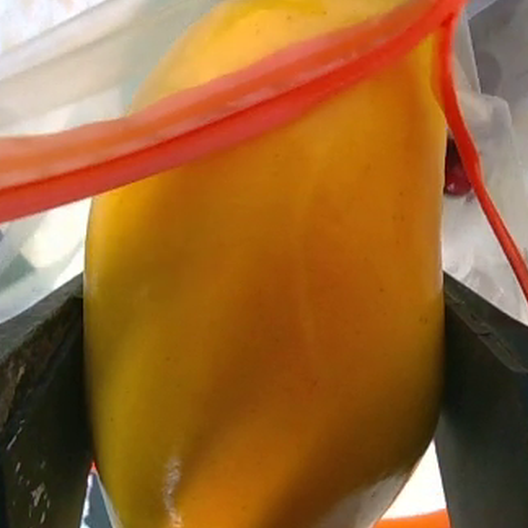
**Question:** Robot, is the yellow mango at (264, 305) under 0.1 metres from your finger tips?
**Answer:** Yes

